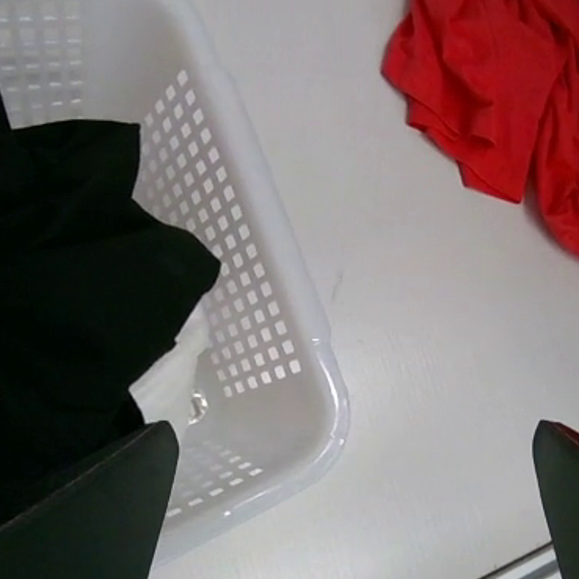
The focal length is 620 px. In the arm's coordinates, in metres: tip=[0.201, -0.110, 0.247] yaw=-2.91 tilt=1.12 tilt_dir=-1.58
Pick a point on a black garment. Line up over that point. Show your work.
Black garment: pixel (19, 289)
Where the gripper would land: (190, 453)
Gap right in the image ≈ -0.082 m
Gap up in the image ≈ 0.057 m
Image right, in the arm's axes = (cos(yaw), sin(yaw)) = (cos(-2.91), sin(-2.91)) = (-0.973, -0.230)
Image up, in the arm's axes = (-sin(yaw), cos(yaw)) = (0.230, -0.973)
Move = gap right × image right + gap up × image up = -0.082 × (-0.973, -0.230) + 0.057 × (0.230, -0.973) = (0.093, -0.037) m
Target = tip + move = (0.201, -0.110) + (0.093, -0.037) = (0.294, -0.147) m
Distance to move = √(0.093² + (-0.037)²) = 0.100 m
Already lined up (within 0.02 m)? 0.100 ≥ 0.02, so no
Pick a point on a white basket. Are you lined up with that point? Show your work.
White basket: pixel (96, 46)
Where the gripper would land: (190, 453)
Gap right in the image ≈ -0.063 m
Gap up in the image ≈ 0.201 m
Image right, in the arm's axes = (cos(yaw), sin(yaw)) = (cos(-2.91), sin(-2.91)) = (-0.973, -0.230)
Image up, in the arm's axes = (-sin(yaw), cos(yaw)) = (0.230, -0.973)
Move = gap right × image right + gap up × image up = -0.063 × (-0.973, -0.230) + 0.201 × (0.230, -0.973) = (0.108, -0.181) m
Target = tip + move = (0.201, -0.110) + (0.108, -0.181) = (0.309, -0.291) m
Distance to move = √(0.108² + (-0.181)²) = 0.211 m
Lined up (within 0.02 m)? 0.211 ≥ 0.02, so no
